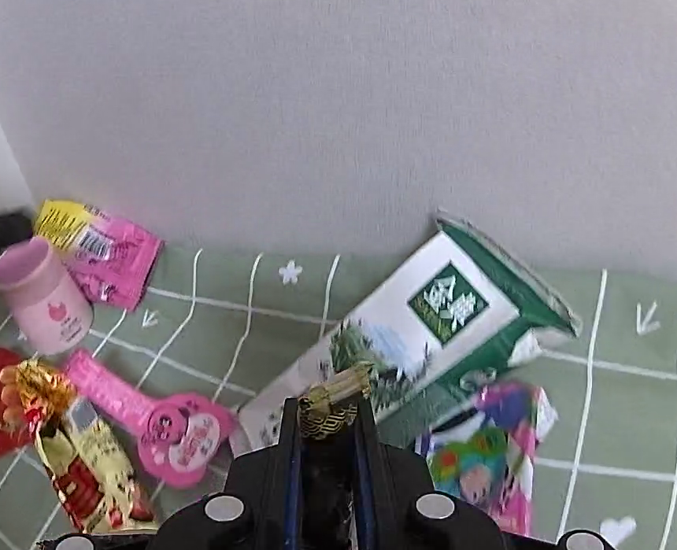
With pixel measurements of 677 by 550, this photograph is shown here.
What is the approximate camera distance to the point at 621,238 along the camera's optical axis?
0.200 meters

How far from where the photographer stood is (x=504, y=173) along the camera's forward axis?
0.676ft

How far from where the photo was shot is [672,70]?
0.465ft

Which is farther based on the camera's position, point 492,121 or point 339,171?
point 339,171

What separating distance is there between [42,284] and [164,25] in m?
0.170

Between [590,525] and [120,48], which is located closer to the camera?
[590,525]

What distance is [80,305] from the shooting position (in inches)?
11.59

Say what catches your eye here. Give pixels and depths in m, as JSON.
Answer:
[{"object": "colourful wrapper", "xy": [487, 442], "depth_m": 0.189}, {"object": "dark wrapper", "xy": [330, 489], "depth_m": 0.105}, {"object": "pink spoon-shaped packet", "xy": [164, 426], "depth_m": 0.230}, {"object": "white wall", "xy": [401, 1], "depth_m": 0.169}]

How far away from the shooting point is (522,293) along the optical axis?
18.0 centimetres

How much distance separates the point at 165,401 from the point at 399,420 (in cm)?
12.7

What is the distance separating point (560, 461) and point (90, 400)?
23.8cm

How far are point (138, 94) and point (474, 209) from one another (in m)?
0.196

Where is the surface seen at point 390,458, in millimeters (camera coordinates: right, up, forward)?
(10, -35, 89)

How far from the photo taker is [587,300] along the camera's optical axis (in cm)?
20.0

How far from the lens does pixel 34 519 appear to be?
8.07 inches

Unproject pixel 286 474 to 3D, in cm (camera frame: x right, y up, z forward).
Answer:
(-0.9, -3.7, 8.5)

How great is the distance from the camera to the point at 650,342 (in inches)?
7.22

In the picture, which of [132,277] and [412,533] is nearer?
[412,533]
